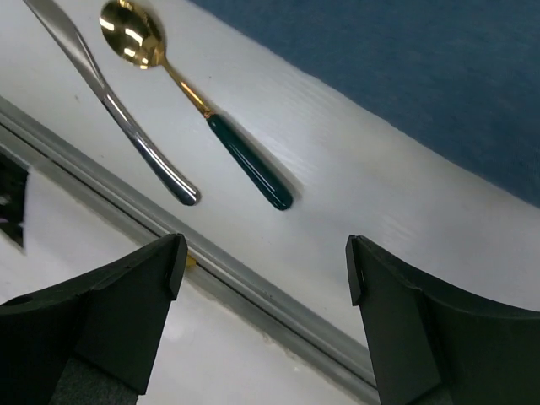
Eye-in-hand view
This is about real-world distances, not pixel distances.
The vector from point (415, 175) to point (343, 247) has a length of 7.1 centimeters.
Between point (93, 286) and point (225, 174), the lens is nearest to point (93, 286).
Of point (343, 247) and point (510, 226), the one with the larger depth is point (343, 247).
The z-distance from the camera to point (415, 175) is 20.3 centimeters.
